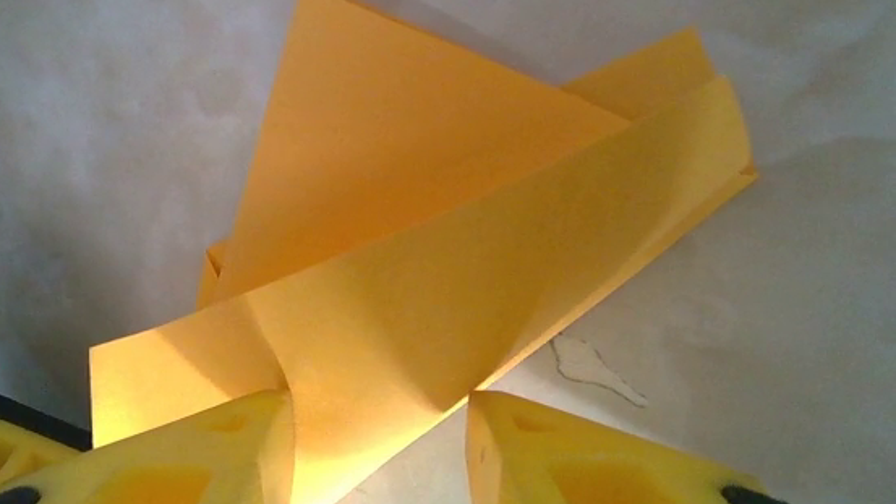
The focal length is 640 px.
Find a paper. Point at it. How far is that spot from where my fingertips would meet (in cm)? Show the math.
Where the fingertips would meet: pixel (382, 422), depth: about 9.3 cm
Paper: pixel (501, 232), depth: about 8.9 cm
Forward = object depth - fingertip depth = 8.9 - 9.3 = -0.4 cm
Right of the fingertips: about 1.7 cm
Down from the fingertips: about -2.8 cm
Total distance = sqrt(forward^2 + right^2 + down^2) = sqrt((-0.4)^2 + 1.7^2 + (-2.8)^2) = 3.3 cm
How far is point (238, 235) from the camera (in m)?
0.13
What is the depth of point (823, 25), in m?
0.08
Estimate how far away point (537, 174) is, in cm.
8.6
